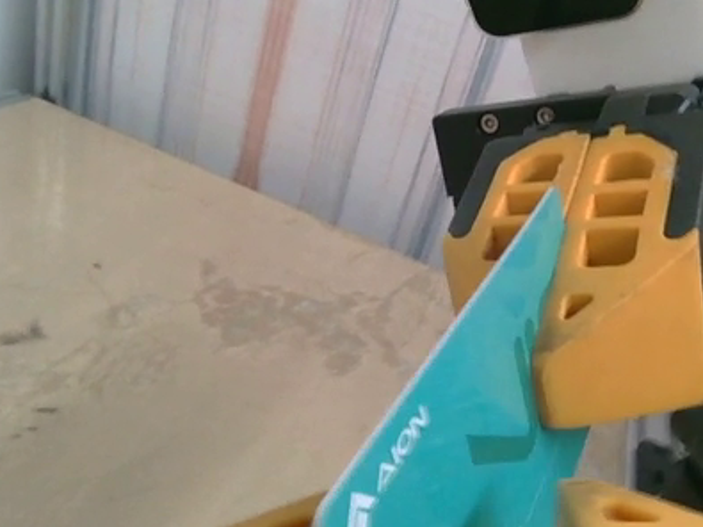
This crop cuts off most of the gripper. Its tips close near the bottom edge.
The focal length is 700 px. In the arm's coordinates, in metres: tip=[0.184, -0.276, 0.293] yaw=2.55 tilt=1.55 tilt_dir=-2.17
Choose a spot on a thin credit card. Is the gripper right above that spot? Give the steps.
Thin credit card: pixel (435, 526)
Spot straight below the gripper: (456, 512)
Gap right in the image ≈ -0.004 m
Gap up in the image ≈ -0.008 m
Image right, in the arm's axes = (cos(yaw), sin(yaw)) = (cos(2.55), sin(2.55)) = (-0.830, 0.558)
Image up, in the arm's axes = (-sin(yaw), cos(yaw)) = (-0.558, -0.830)
Move = gap right × image right + gap up × image up = -0.004 × (-0.830, 0.558) + (-0.008) × (-0.558, -0.830) = (0.008, 0.004) m
Goal = tip + move = (0.184, -0.276) + (0.008, 0.004) = (0.192, -0.272) m
Length of the move = √(0.008² + 0.004²) = 0.009 m
Lined up (within 0.02 m)? 0.009 < 0.02, so yes
